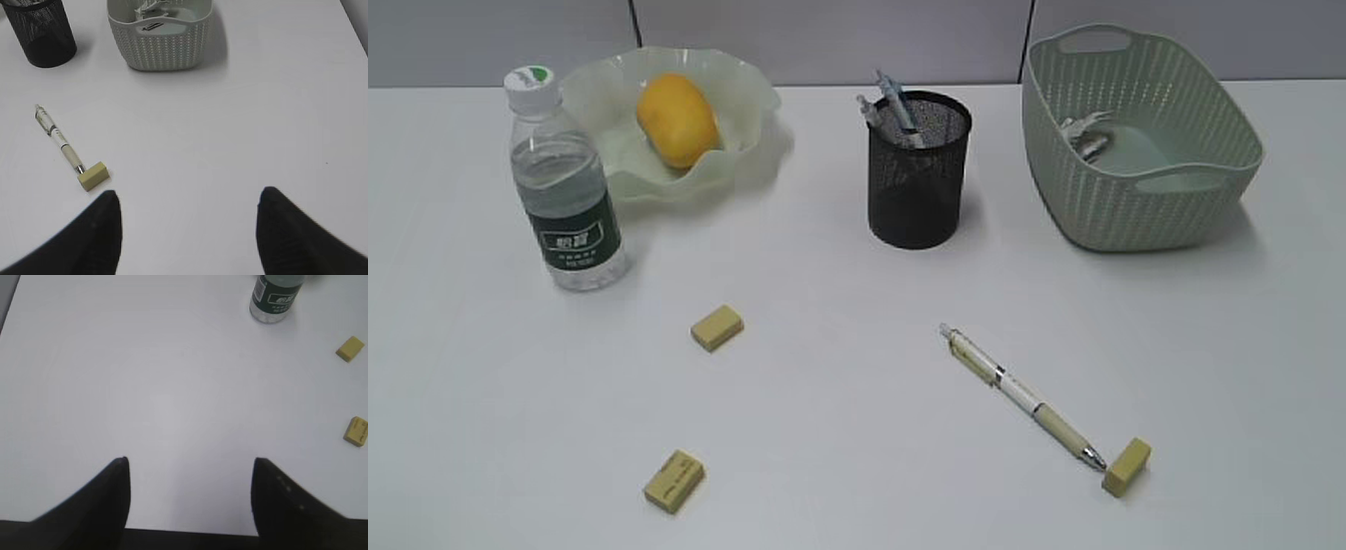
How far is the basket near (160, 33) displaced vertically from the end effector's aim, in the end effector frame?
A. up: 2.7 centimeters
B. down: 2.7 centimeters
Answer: A
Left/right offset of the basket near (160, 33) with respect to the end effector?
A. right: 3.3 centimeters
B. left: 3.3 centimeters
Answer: B
